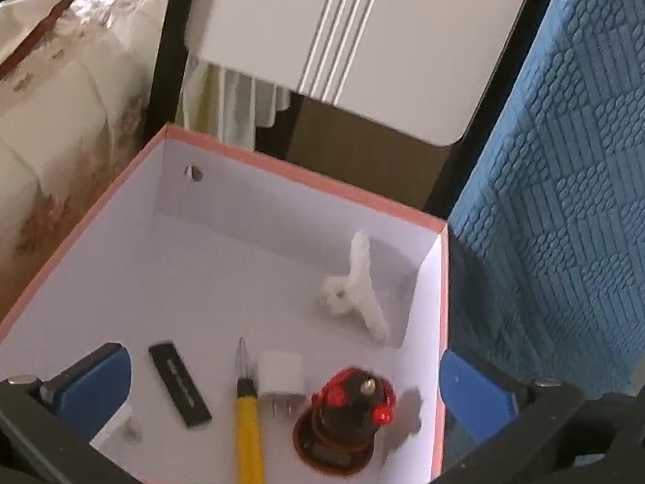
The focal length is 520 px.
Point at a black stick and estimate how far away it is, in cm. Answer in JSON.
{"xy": [179, 384], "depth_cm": 42.1}
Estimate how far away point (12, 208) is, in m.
0.38
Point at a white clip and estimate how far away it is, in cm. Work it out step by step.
Location: (353, 289)
Edges: (320, 299), (373, 286)
Span in pixels = √((373 - 320)² + (299 - 286)²) = 55 px
True span ≈ 5.4 cm
Depth = focal length × true span / span in pixels = 520 × 5.4 / 55 = 51.1 cm
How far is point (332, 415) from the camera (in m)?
0.39
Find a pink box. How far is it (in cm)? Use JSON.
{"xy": [66, 273], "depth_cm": 37.3}
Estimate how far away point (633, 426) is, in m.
0.07
